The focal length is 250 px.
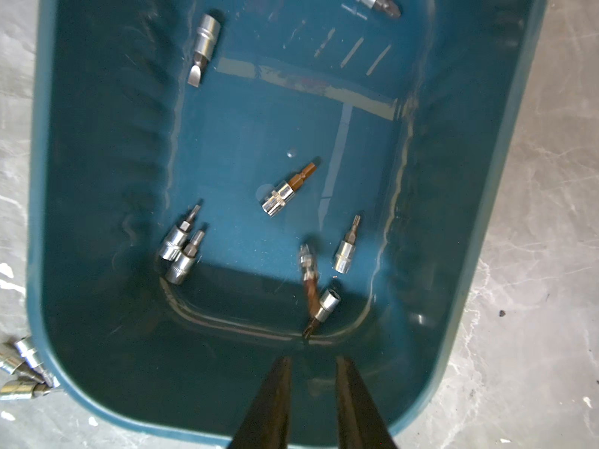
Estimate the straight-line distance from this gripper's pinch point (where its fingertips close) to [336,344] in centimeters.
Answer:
7.0

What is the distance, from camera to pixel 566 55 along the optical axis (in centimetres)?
14.9

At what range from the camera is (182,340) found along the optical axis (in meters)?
0.146

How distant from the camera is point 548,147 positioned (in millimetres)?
156

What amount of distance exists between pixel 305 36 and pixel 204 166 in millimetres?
90

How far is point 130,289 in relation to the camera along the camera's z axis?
13.9 cm

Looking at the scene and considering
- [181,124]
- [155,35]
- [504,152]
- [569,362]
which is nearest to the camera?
[504,152]

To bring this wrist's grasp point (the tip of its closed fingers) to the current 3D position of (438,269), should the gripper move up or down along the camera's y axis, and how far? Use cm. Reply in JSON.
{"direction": "up", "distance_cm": 3.2}

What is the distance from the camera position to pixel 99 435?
0.181m

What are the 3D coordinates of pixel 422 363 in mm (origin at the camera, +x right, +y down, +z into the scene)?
(53, 56, 107)

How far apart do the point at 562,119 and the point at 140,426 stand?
274mm

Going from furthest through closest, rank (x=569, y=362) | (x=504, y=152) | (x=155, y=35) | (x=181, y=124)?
(x=569, y=362)
(x=181, y=124)
(x=155, y=35)
(x=504, y=152)

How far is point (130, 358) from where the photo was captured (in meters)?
0.122

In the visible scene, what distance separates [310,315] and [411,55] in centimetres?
15.8

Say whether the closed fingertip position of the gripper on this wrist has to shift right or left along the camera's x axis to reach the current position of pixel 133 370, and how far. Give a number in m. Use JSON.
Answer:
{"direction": "left", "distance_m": 0.081}

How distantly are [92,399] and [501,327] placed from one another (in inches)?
9.22

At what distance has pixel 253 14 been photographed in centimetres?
14.1

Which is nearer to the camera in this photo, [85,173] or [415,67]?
[85,173]

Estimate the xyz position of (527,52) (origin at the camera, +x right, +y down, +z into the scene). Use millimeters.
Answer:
(81, -57, 86)

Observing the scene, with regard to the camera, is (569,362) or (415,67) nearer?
(415,67)

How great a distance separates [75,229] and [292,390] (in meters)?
0.120

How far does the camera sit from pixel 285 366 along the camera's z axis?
3.43 inches

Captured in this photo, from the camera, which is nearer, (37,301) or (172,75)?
(37,301)

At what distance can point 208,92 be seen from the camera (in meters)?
0.146

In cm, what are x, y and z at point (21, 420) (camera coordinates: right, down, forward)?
(-18.8, 12.3, 17.8)

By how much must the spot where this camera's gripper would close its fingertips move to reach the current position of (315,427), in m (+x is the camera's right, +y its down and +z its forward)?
(0.003, 0.035, 0.019)
